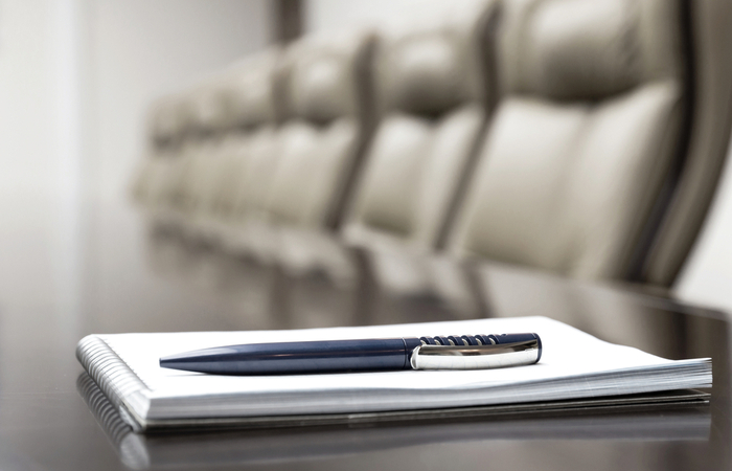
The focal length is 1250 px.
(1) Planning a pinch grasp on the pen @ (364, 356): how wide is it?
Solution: Just about 11 mm.
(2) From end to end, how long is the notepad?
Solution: It comes to about 228 mm.
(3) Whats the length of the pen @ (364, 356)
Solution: About 144 mm, I think.
